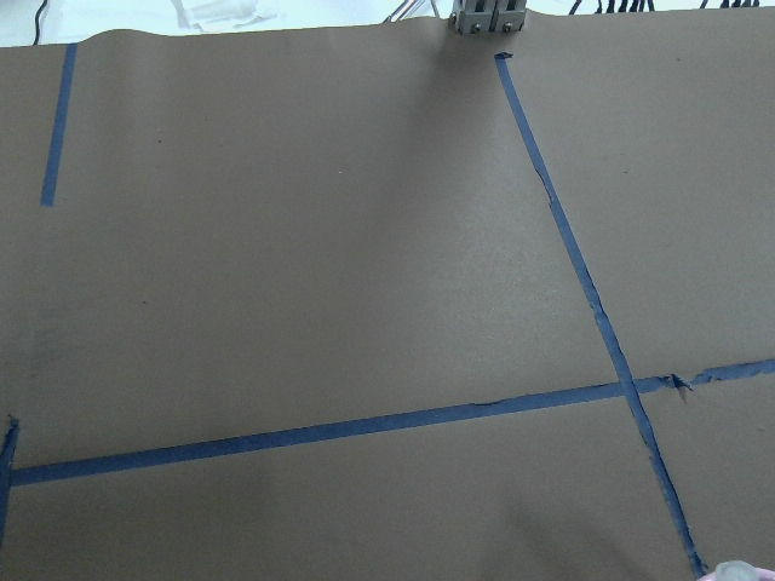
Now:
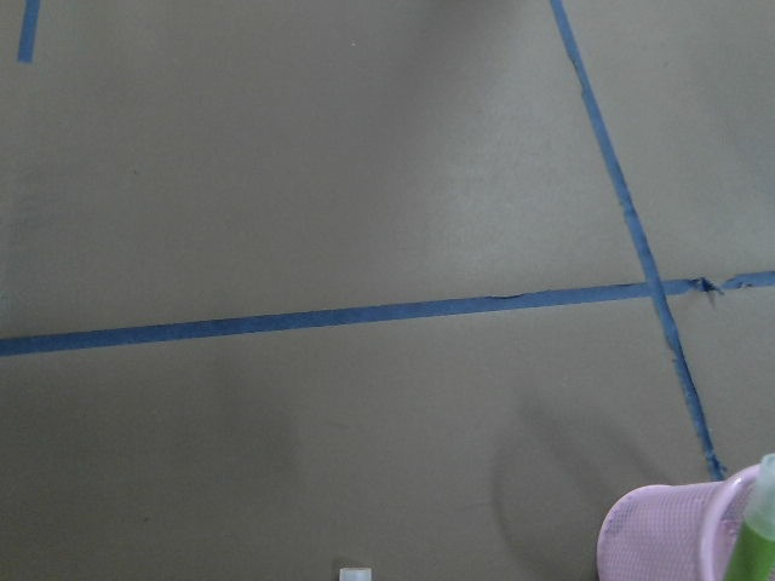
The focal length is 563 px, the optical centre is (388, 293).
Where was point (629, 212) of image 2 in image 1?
[599, 314]
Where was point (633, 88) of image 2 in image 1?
[597, 197]
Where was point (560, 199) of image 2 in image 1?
[533, 305]
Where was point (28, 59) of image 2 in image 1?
[50, 203]
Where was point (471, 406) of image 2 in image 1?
[459, 513]
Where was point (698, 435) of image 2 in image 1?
[678, 532]
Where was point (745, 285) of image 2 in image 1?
[714, 379]
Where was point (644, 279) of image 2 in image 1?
[617, 378]
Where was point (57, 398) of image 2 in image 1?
[71, 524]
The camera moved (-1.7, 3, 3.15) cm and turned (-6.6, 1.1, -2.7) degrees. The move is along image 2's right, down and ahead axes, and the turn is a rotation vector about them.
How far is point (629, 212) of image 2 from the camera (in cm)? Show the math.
In image 1: (599, 314)
Lens distortion: small
Without the rotation = (599, 314) rotated by (6.6, -1.1, 2.7) degrees = (587, 259)
Shift in y = 259 - 212 = 47 px
Pixels from centre = 259 - 293 = -34 px
Depth = (focal length * move down - pixels from centre * move ahead) / shift = (563 * 3 - (-34) * 3.15) / 47 = (1689 - (-107.1)) / 47 = 1796.1 / 47 = 38.2 cm
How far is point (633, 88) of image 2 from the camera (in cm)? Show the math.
In image 1: (597, 197)
Lens distortion: small
Without the rotation = (597, 197) rotated by (6.6, -1.1, 2.7) degrees = (596, 140)
Shift in y = 140 - 88 = 52 px
Pixels from centre = 140 - 293 = -153 px
Depth = (focal length * move down - pixels from centre * move ahead) / shift = (563 * 3 - (-153) * 3.15) / 52 = (1689 - (-481.95)) / 52 = 2170.95 / 52 = 41.7 cm
